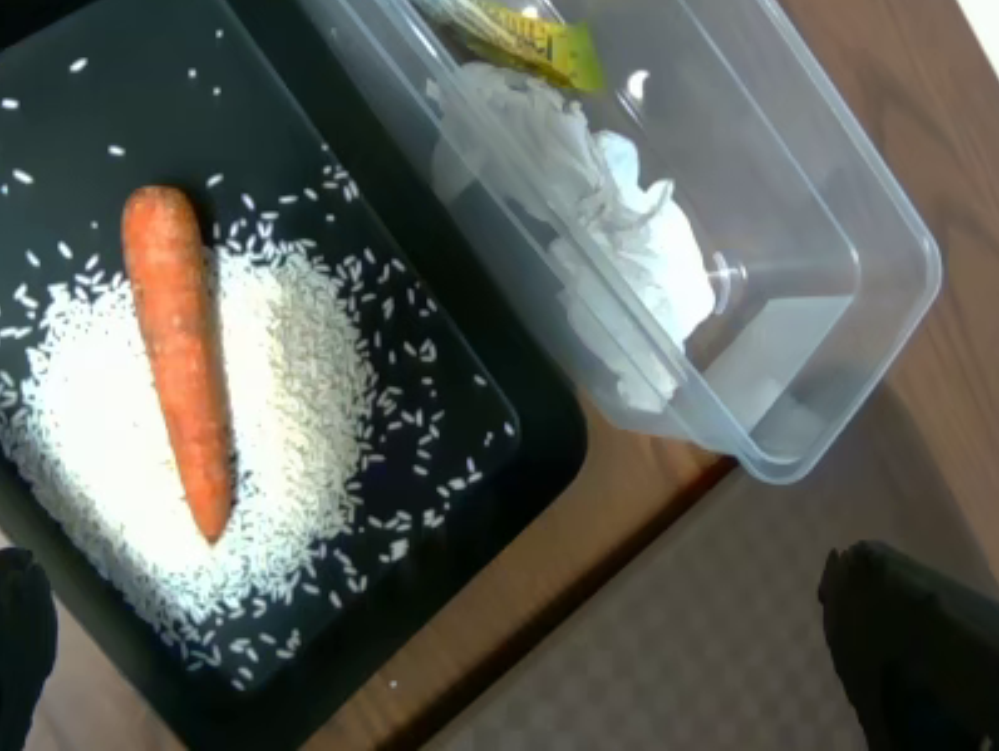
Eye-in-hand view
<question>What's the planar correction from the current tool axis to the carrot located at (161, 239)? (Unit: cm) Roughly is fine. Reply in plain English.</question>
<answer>The sideways and vertical offset from the gripper's axis to the carrot located at (161, 239) is 9 centimetres left and 4 centimetres down.</answer>
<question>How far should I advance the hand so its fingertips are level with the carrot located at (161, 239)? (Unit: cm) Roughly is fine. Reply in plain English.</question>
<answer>The carrot lies ahead of the gripper tips, along the gripper axis, by 20 centimetres.</answer>
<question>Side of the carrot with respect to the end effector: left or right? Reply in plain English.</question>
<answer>The carrot lies to the gripper's left.</answer>
